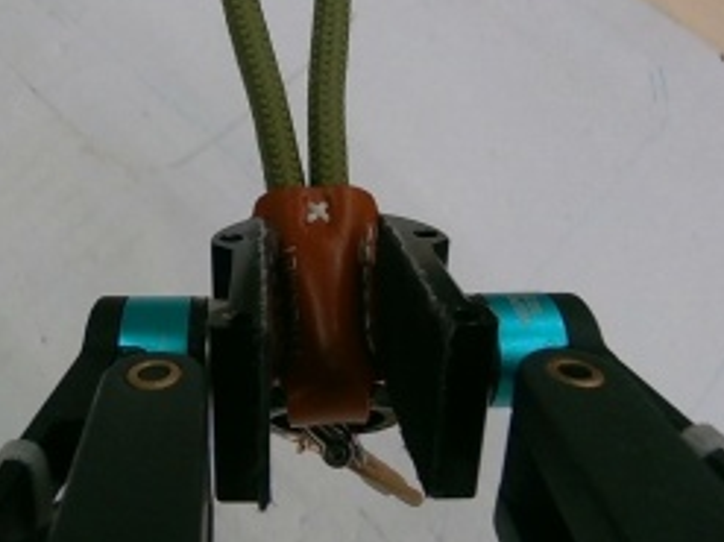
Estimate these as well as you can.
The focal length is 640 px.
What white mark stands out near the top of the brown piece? A small stitched X
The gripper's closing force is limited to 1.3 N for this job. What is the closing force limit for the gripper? The closing force limit is 1.3 N.
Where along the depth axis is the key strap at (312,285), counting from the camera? 0.092 m
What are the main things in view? Black gripper jaws, a green cord, a brown leather-like piece, and a pale surface
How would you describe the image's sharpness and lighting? Slightly soft and rather dim
